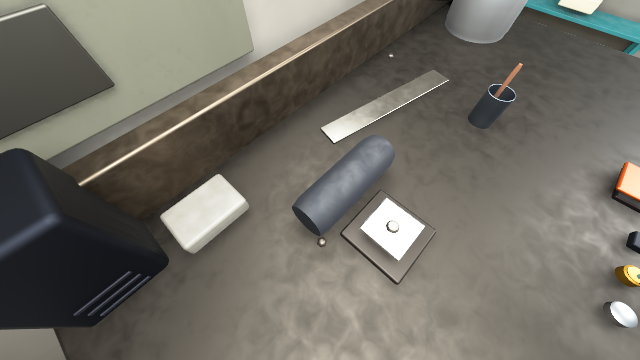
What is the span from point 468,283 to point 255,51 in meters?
1.033

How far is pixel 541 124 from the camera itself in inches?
35.96

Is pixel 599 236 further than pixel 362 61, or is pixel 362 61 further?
pixel 362 61

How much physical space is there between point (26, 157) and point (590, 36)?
320.6cm

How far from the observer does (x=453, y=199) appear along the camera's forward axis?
0.749m

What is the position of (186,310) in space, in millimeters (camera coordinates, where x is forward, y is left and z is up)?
(590, 331, -323)

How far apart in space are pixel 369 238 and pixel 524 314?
1.348 feet

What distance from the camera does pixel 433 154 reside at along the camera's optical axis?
83.9cm

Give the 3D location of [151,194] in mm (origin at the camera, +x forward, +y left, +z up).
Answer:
(673, 476, -41)

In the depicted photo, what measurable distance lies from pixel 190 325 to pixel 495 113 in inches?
44.33

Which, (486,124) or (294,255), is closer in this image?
(294,255)

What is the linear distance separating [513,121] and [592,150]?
26.4 cm

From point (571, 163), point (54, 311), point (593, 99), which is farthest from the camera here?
point (593, 99)

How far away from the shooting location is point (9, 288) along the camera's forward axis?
377 mm

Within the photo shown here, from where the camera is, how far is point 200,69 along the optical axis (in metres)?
0.741

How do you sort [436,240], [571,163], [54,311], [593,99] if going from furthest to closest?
[593,99]
[571,163]
[436,240]
[54,311]

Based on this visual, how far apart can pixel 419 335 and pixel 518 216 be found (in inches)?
18.61

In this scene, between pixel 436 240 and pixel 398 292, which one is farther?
pixel 436 240

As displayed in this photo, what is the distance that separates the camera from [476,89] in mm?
1016

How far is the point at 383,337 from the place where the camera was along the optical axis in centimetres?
56.3

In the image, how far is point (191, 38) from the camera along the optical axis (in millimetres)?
670

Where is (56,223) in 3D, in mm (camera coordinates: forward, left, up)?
(374, 414, -68)

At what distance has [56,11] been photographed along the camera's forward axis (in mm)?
466
